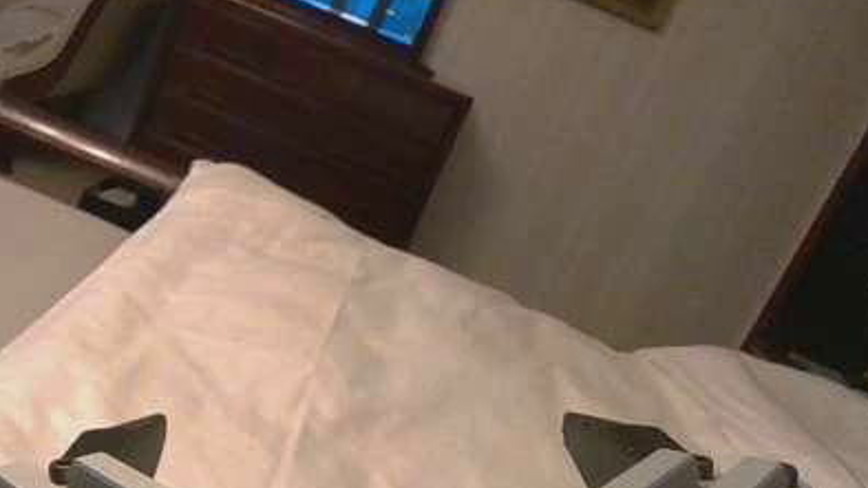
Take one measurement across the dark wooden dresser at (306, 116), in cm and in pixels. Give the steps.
Physical size ≈ 109.8 cm
Opposite edges: (161, 63), (439, 165)
Size in the image = sqrt((439 - 161)^2 + (165 - 63)^2) = 296 px
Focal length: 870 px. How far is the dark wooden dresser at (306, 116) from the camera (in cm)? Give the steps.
Depth = focal length * physical size / size in the image = 870 * 109.8 / 296 = 322.7 cm
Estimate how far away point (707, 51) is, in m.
3.535
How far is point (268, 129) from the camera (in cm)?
325.0
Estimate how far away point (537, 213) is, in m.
3.749
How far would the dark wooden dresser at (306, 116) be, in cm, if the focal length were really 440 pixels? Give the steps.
Depth = focal length * physical size / size in the image = 440 * 109.8 / 296 = 163.2 cm
